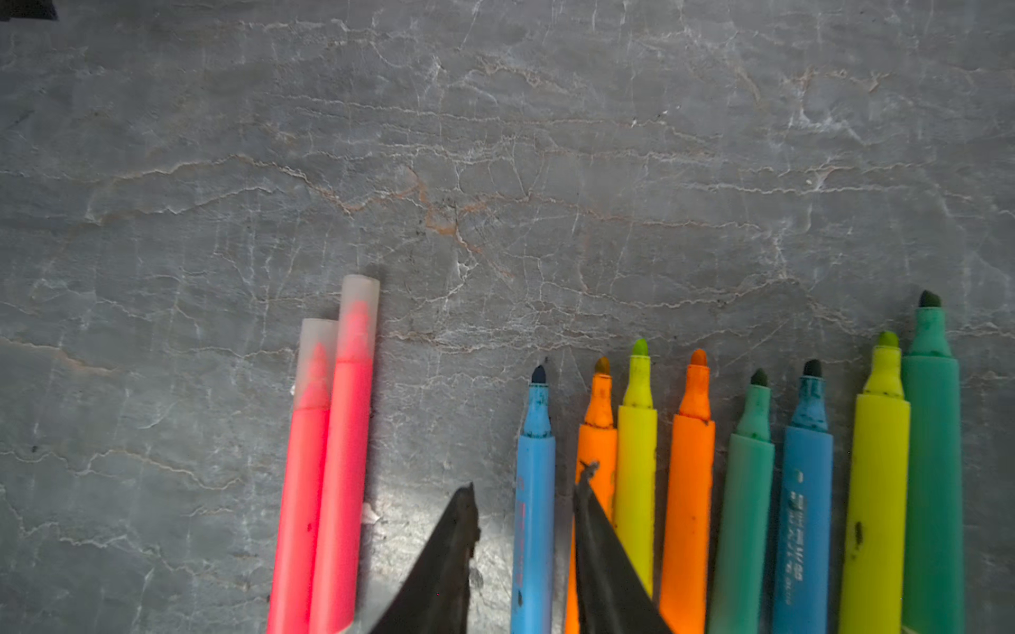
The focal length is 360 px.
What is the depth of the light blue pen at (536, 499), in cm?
13.8
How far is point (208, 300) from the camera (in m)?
0.170
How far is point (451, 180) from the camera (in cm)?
17.4
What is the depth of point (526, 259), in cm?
16.5
